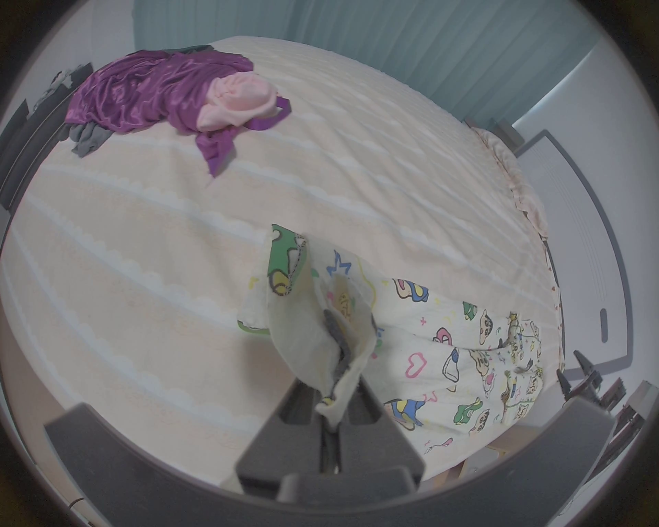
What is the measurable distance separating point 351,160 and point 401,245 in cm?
13.8

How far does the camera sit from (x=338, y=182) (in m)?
0.21

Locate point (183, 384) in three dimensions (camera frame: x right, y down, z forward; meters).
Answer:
(-0.112, 0.093, 0.096)

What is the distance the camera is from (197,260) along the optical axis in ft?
0.43

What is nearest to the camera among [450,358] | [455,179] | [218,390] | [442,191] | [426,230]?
[218,390]

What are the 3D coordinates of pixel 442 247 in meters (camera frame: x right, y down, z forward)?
(0.164, -0.022, 0.227)

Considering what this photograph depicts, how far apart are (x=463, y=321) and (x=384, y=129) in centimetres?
36.7

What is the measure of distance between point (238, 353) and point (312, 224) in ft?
0.44

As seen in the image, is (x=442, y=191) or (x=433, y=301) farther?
(x=442, y=191)

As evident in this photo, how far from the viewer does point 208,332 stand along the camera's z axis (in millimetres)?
116

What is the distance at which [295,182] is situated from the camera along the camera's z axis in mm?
188

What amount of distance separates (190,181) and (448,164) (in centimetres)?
50.0

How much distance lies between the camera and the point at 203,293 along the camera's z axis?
0.12 metres

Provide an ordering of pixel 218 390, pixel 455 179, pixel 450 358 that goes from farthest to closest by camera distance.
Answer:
pixel 455 179 → pixel 450 358 → pixel 218 390

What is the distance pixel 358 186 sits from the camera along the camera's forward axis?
0.21m

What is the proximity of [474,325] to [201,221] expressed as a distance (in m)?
0.33

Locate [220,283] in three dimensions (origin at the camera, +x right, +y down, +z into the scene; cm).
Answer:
(-8.8, 1.6, 13.2)

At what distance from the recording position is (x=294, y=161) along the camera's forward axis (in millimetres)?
199

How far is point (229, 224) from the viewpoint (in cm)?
15.1

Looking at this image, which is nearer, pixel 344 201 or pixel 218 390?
pixel 218 390

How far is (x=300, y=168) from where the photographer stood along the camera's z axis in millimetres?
197

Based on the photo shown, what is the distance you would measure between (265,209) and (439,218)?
25.4cm
